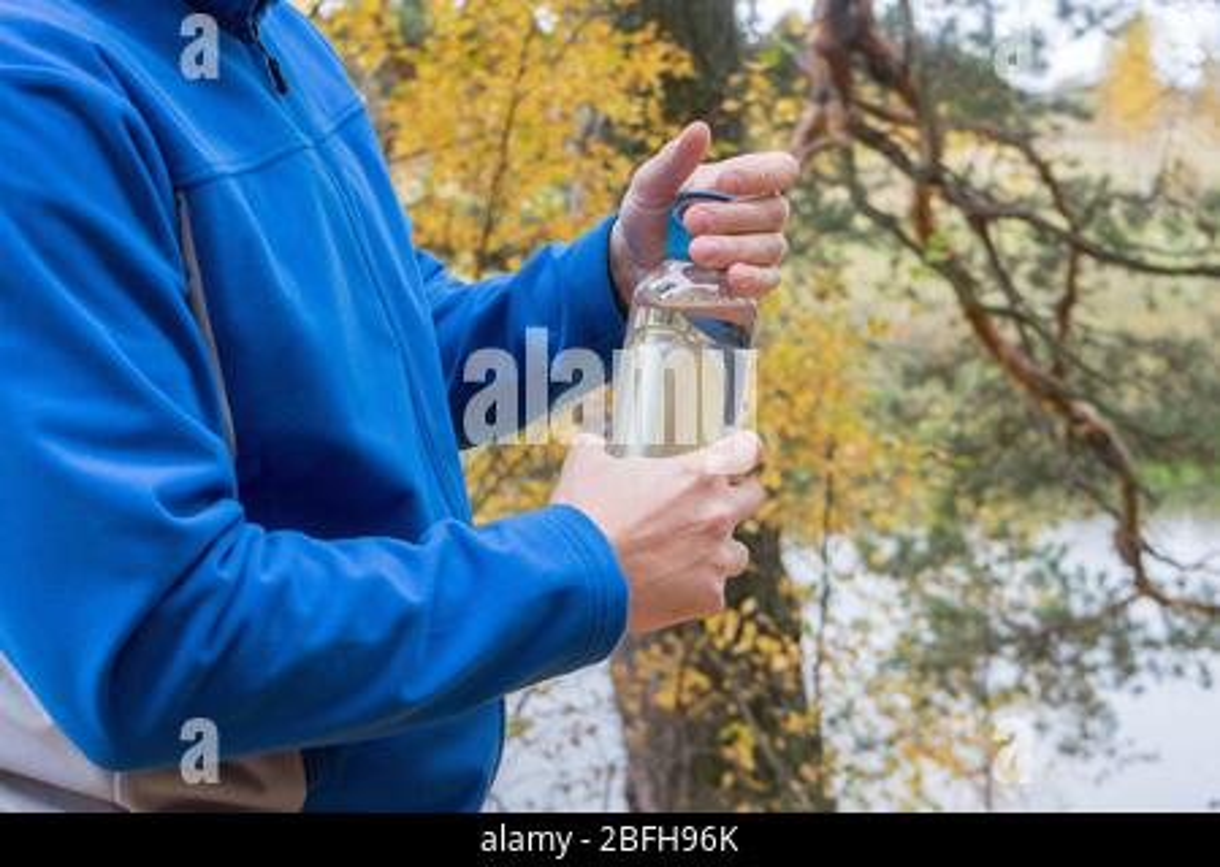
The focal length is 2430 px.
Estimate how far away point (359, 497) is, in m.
1.271
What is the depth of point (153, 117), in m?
1.181
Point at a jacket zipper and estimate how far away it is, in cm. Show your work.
Pixel: (383, 302)
Edges: (258, 25), (464, 513)
Apparent span = √((464 − 258)² + (513 − 25)²) = 530 px
Actual span ≈ 29.9 cm
Depth = focal length × actual span ÷ apparent span = 2430 × 29.9 ÷ 530 = 137.1 cm
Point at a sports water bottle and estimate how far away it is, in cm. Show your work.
Pixel: (684, 353)
Edges: (671, 456), (706, 193)
Apparent span = √((706 − 671)² + (456 − 193)²) = 265 px
Actual span ≈ 15.5 cm
Depth = focal length × actual span ÷ apparent span = 2430 × 15.5 ÷ 265 = 142.1 cm
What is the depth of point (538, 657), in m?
1.182
